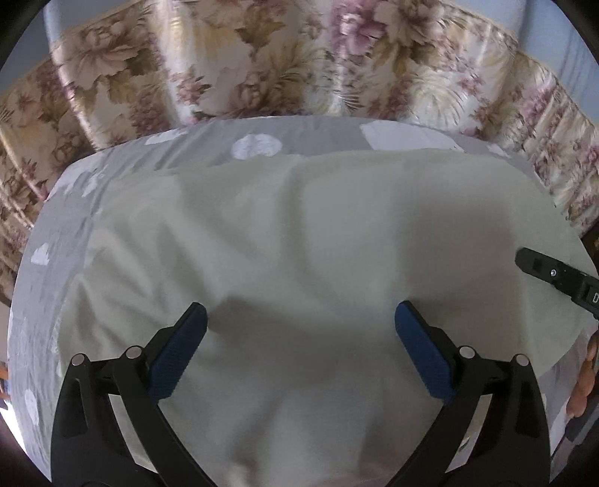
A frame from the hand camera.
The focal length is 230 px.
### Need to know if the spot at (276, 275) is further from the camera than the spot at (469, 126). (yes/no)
No

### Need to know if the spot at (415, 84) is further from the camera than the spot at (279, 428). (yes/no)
Yes

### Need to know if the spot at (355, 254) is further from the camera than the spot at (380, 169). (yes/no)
No

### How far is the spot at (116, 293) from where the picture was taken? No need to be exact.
Approximately 0.11 m

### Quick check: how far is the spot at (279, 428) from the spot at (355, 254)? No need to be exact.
Approximately 0.10 m

